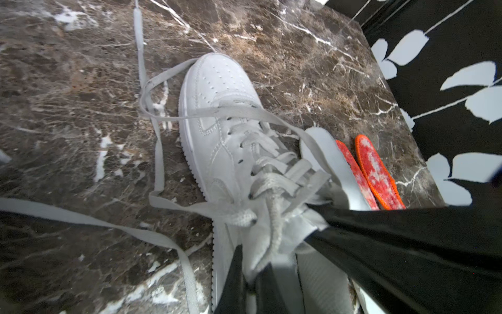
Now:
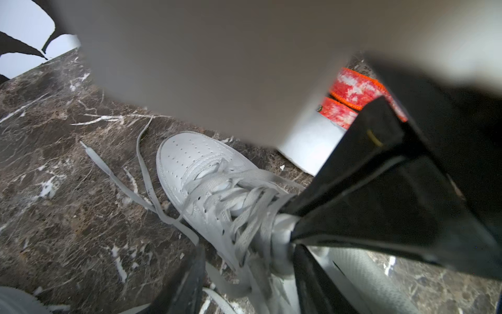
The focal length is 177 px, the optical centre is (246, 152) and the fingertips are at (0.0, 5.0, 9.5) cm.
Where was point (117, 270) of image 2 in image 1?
[95, 163]
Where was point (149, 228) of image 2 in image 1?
[155, 148]
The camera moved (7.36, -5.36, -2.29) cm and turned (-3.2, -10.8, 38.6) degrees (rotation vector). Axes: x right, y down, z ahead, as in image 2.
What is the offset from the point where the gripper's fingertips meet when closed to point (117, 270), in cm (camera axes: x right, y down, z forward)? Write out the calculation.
Match in image 1: (95, 163)
Lens distortion: small
Without the rotation = (95, 163) rotated by (3.2, 10.8, -38.6) degrees = (175, 223)
Shift in x = 175 − 117 = 58 px
Pixels from centre = 175 − 246 = -71 px
Depth = (focal length × move right − pixels from centre × move ahead) ÷ shift = (177 × 7.36 − (-71) × (-2.29)) ÷ 58 = (1302.72 − 162.59) ÷ 58 = 1140.13 ÷ 58 = 19.7 cm
Right of the camera ≈ -14.5 cm
Down from the camera ≈ 12.5 cm
From the fingertips = (right, down, depth) − fingertips = (-14.5, 12.5, 19.7) − (0.0, 5.0, 9.5) = (-14.5, 7.5, 10.2) cm
Would closing now pinch that exact spot? no
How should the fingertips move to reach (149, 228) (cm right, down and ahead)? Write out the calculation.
Match in image 1: (155, 148)
Lens distortion: small
Without the rotation = (155, 148) rotated by (3.2, 10.8, -38.6) degrees = (205, 182)
Shift in x = 205 − 149 = 56 px
Pixels from centre = 205 − 246 = -41 px
Depth = (focal length × move right − pixels from centre × move ahead) ÷ shift = (177 × 7.36 − (-41) × (-2.29)) ÷ 56 = (1302.72 − 93.89) ÷ 56 = 1208.83 ÷ 56 = 21.6 cm
Right of the camera ≈ -11.9 cm
Down from the camera ≈ 8.7 cm
From the fingertips = (right, down, depth) − fingertips = (-11.9, 8.7, 21.6) − (0.0, 5.0, 9.5) = (-11.9, 3.7, 12.1) cm
Would closing now pinch that exact spot? no
